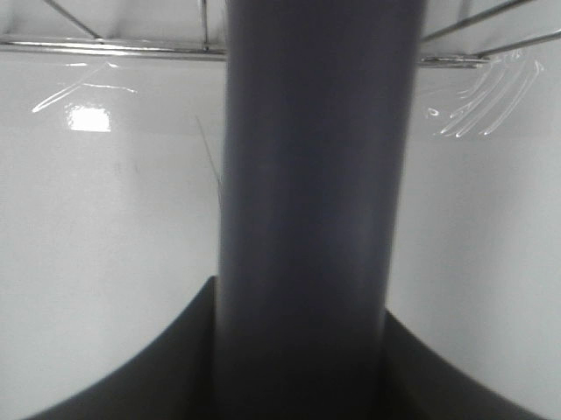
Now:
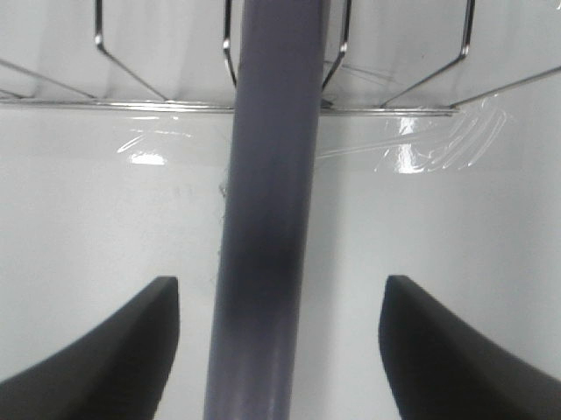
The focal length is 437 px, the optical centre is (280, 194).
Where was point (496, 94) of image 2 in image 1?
[530, 41]
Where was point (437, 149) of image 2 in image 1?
[457, 110]
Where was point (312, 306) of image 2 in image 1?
hidden
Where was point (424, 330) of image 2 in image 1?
on the gripper
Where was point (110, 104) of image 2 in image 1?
[15, 43]
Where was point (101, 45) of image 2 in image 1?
out of view
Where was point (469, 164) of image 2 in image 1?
[493, 130]
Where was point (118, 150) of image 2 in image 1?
[31, 112]
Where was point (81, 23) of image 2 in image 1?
out of view
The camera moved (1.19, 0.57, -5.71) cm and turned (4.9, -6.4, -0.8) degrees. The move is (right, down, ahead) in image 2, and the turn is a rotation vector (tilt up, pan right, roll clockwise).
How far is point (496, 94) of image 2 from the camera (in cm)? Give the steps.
Match in image 1: (530, 41)
Lens distortion: small
With the camera's turn undone = (530, 41) rotated by (-4.9, 6.4, 0.8) degrees = (594, 76)
Parallax in x = 594 − 496 = 98 px
Pixels from centre = 594 − 280 = 314 px
Depth = (focal length × move right − pixels from centre × move ahead) ÷ parallax = (437 × 1.19 − 314 × (-5.71)) ÷ 98 = (520.03 − (-1792.94)) ÷ 98 = 2312.97 ÷ 98 = 23.6 cm
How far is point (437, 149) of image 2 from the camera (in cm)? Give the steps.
Match in image 1: (457, 110)
Lens distortion: small
With the camera's turn undone = (457, 110) rotated by (-4.9, 6.4, 0.8) degrees = (515, 148)
Parallax in x = 515 − 437 = 78 px
Pixels from centre = 515 − 280 = 235 px
Depth = (focal length × move right − pixels from centre × move ahead) ÷ parallax = (437 × 1.19 − 235 × (-5.71)) ÷ 78 = (520.03 − (-1341.85)) ÷ 78 = 1861.88 ÷ 78 = 23.9 cm
